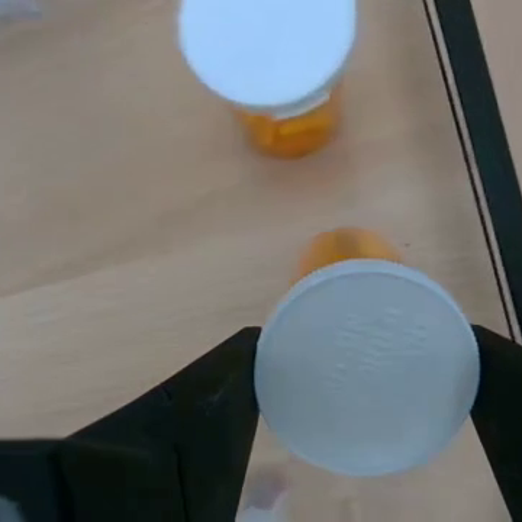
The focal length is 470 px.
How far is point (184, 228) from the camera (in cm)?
18.1
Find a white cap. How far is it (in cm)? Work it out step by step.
Pixel: (367, 367)
Opposite edges: (255, 367), (479, 367)
Span in pixels = 479 - 255 = 224 px
True span: about 4.1 cm
Distance = focal length * true span / span in pixels = 470 * 4.1 / 224 = 8.6 cm
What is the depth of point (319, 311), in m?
0.086
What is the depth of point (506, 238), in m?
0.147
